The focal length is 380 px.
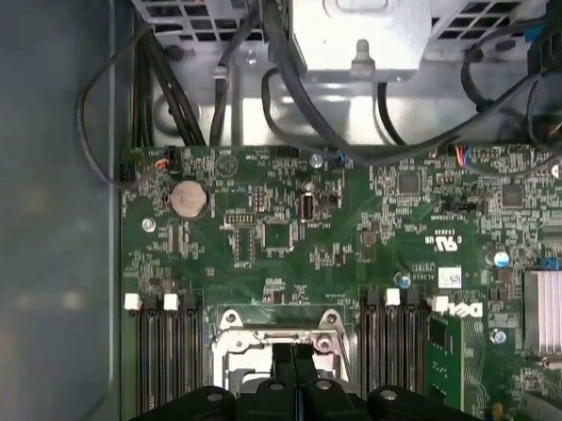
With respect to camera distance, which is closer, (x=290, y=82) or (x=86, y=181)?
(x=290, y=82)

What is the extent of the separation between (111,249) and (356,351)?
14.6 cm

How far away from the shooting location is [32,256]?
13.6 cm

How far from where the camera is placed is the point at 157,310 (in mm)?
194

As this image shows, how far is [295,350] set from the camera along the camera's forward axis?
0.472 feet

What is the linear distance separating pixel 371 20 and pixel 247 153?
0.101 m

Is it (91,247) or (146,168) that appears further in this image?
(146,168)

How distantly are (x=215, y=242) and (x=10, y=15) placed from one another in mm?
131

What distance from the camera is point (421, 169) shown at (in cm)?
21.1

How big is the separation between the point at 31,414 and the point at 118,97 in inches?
6.26

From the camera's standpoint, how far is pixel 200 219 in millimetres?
209

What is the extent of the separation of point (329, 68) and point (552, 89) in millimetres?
159

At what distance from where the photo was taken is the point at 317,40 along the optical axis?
130 mm

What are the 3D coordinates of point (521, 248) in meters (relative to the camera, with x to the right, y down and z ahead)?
(0.134, 0.021, 0.210)

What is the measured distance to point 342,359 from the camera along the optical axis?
204 mm

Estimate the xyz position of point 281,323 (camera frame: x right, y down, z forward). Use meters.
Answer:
(0.000, 0.063, 0.207)

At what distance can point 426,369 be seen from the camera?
19.8 centimetres

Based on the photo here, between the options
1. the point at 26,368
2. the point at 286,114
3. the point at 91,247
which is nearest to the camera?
the point at 26,368

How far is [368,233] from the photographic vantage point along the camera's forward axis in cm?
20.8

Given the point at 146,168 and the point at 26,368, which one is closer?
the point at 26,368

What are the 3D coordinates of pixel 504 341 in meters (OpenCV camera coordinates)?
(0.125, 0.073, 0.208)

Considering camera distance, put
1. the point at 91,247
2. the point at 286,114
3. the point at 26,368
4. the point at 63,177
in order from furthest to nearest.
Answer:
the point at 286,114 > the point at 91,247 > the point at 63,177 > the point at 26,368

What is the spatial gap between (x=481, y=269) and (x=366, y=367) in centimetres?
8.4
